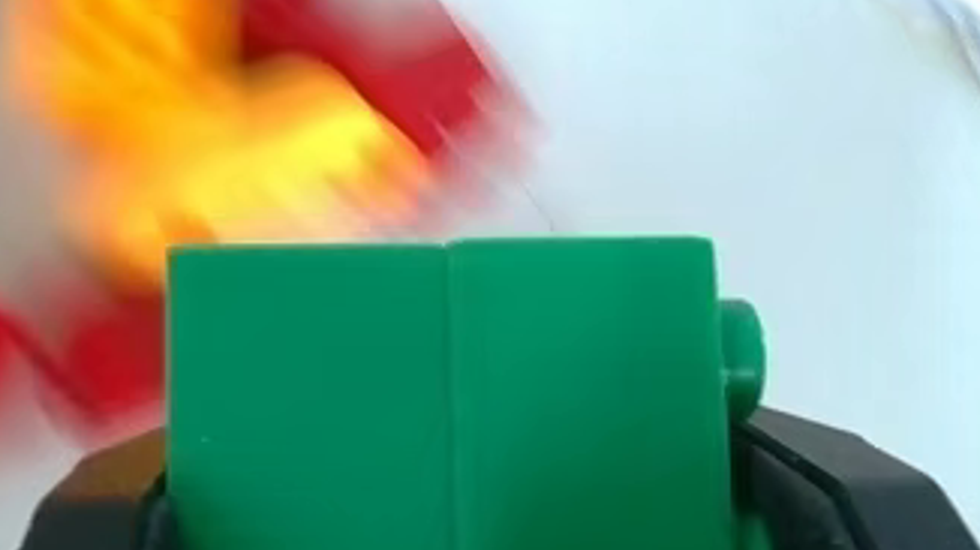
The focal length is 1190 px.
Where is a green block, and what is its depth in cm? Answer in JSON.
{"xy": [434, 470], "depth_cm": 8.4}
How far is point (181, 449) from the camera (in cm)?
8.4
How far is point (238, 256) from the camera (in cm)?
8.7
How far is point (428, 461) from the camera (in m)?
0.084
